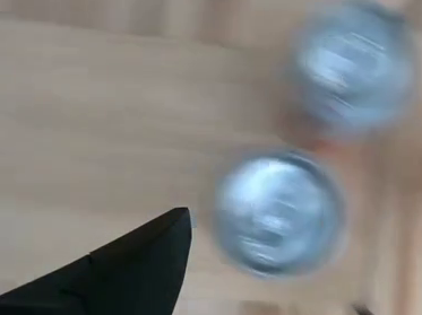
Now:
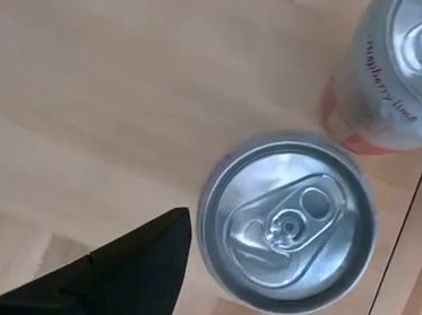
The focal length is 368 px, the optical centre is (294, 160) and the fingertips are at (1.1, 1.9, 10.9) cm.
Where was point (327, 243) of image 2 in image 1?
[313, 223]
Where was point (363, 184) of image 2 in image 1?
[329, 175]
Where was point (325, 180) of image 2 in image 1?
[300, 181]
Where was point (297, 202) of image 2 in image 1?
[284, 201]
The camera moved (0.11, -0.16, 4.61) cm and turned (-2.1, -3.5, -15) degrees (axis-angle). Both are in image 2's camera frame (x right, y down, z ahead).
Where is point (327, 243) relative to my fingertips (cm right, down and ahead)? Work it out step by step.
Same point in image 1: (313, 223)
Lens distortion: small
Without the rotation = (313, 223) rotated by (2.1, 3.5, 15) degrees = (320, 215)
Shift in y = 215 − 243 = -28 px
Pixels from centre = 215 − 160 = 55 px
Depth = (focal length × move down − pixels from centre × move ahead) ÷ shift = (368 × (-0.16) − 55 × 4.61) ÷ (-28) = (-58.88 − 253.55) ÷ (-28) = -312.43 ÷ (-28) = 11.2 cm
Right of the camera = (x − centre x) × depth ÷ focal length = (327 − 294) × 11.2 ÷ 368 = 1.0 cm
Down from the camera = (y − centre y) × depth ÷ focal length = (243 − 160) × 11.2 ÷ 368 = 2.5 cm
From the fingertips = (right, down, depth) − fingertips = (1.0, 2.5, 11.2) − (1.1, 1.9, 10.9) = (-0.1, 0.6, 0.3) cm
Would closing now pinch that exact spot? yes
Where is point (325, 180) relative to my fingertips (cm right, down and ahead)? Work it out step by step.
Same point in image 1: (300, 181)
Lens distortion: small, but the parallax is too slight for a reliable depth
Depth ≈ 12.0 cm
Right of the camera = (x − centre x) × depth ÷ focal length = (325 − 294) × 12.0 ÷ 368 = 1.0 cm
Down from the camera = (y − centre y) × depth ÷ focal length = (180 − 160) × 12.0 ÷ 368 = 0.7 cm
From the fingertips = (right, down, depth) − fingertips = (1.0, 0.7, 12.0) − (1.1, 1.9, 10.9) = (-0.1, -1.2, 1.1) cm
Would closing now pinch that exact spot? maybe
